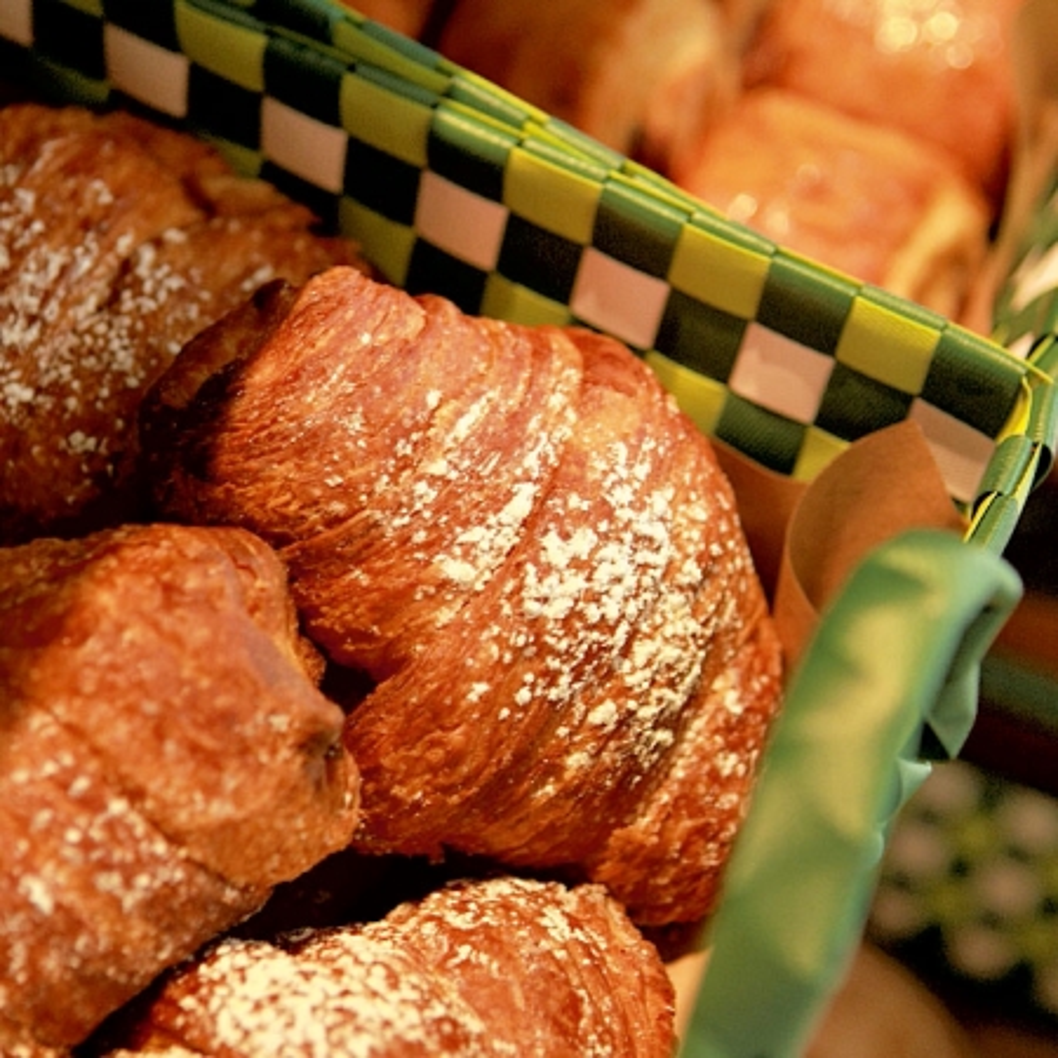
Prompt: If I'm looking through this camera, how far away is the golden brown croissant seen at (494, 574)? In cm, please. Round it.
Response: 32 cm

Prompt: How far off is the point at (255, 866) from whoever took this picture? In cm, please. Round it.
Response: 29 cm

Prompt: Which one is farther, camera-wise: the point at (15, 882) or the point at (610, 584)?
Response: The point at (610, 584)

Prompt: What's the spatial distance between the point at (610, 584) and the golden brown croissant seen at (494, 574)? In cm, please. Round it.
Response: 2 cm

